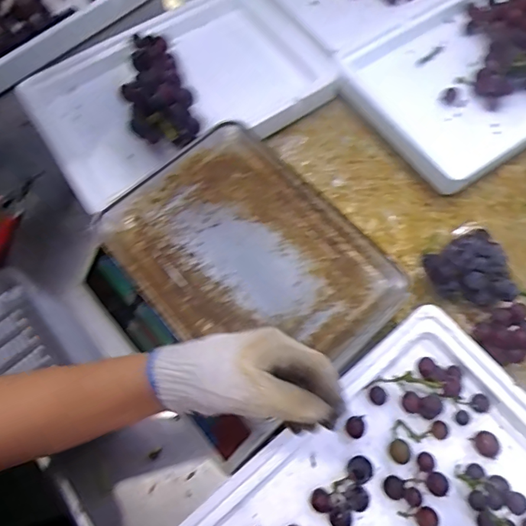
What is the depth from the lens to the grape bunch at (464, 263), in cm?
58.8
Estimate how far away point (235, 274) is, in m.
0.513
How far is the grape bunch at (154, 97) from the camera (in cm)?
68.7
